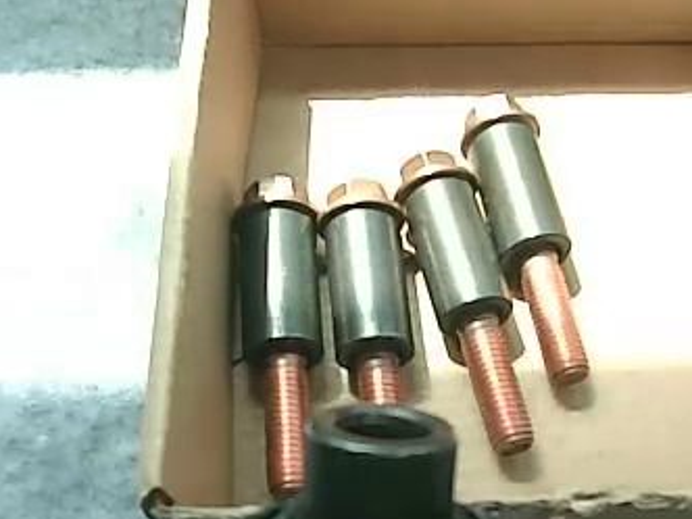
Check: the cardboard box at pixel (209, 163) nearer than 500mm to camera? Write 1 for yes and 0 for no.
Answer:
1
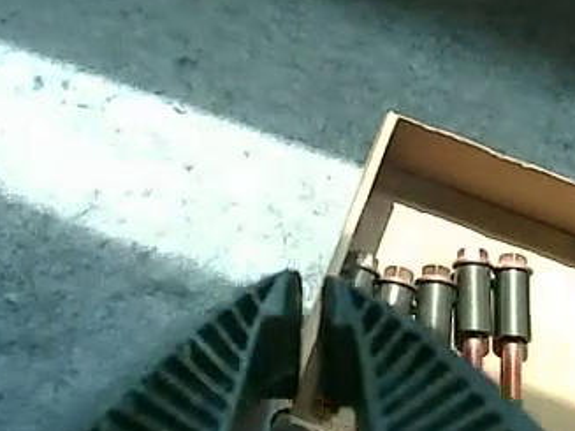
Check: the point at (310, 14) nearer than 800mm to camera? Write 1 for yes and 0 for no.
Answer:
1
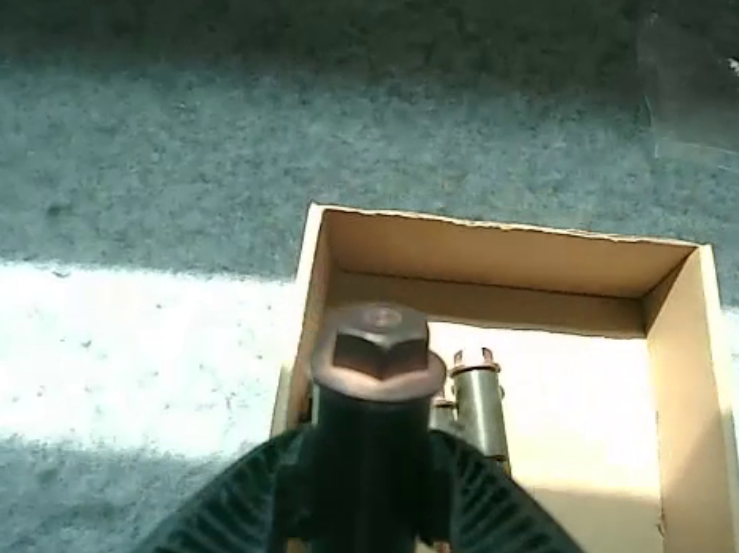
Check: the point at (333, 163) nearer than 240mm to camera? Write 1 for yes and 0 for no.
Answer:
0
